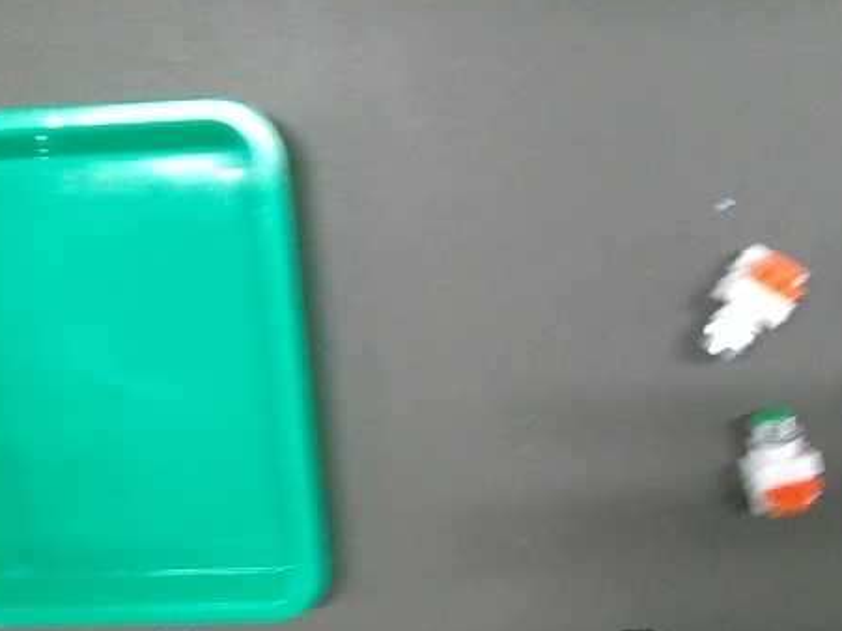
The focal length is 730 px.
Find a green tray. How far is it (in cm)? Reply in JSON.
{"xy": [81, 269], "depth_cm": 46.4}
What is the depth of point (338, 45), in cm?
42.7
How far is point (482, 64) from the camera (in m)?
0.427
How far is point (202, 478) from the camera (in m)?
0.496
